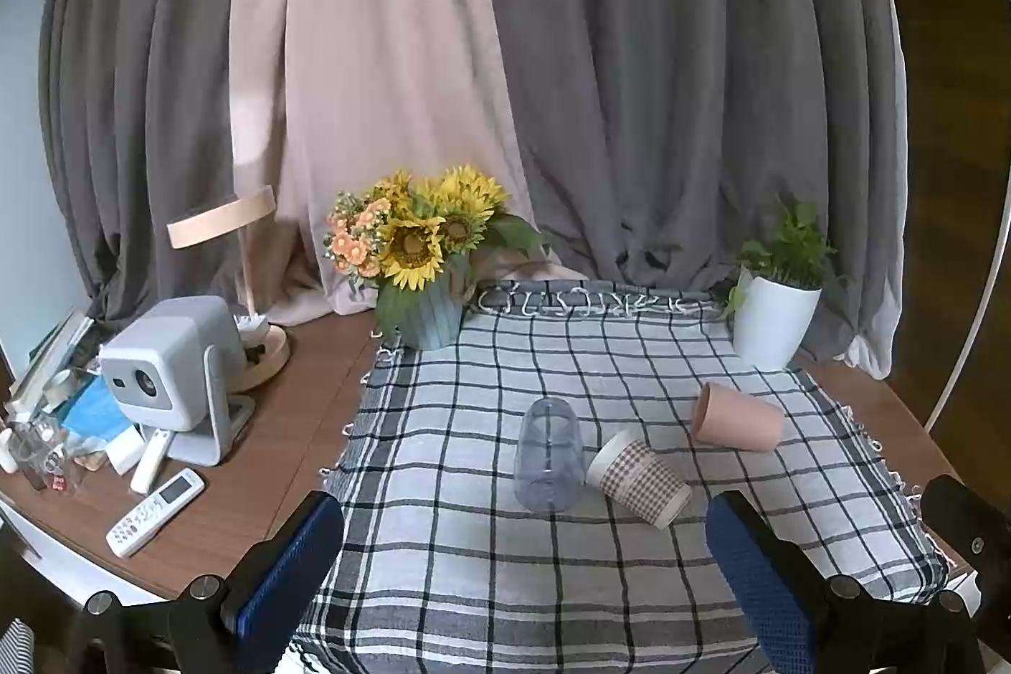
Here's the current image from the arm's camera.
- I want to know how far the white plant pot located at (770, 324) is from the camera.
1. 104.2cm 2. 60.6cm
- 2.
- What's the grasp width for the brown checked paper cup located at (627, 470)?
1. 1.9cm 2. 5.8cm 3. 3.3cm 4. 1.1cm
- 2.
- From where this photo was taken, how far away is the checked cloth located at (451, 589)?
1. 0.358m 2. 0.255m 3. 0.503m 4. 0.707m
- 1.
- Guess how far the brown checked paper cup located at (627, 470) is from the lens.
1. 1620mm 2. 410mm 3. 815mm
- 2.
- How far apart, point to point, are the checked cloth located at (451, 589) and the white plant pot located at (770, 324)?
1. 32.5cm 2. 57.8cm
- 2.
